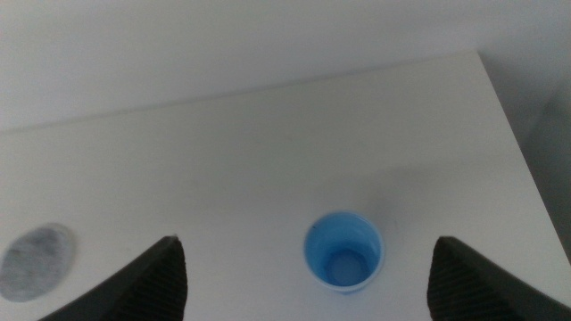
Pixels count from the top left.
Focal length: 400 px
**What is the depth gap between the gripper fingertips and the cup, along the approach direction only? No need to be exact. Reply in plain English.**
10 in in the pointing direction.

**Whether the cup is to the gripper's right. Yes or no?**
Yes

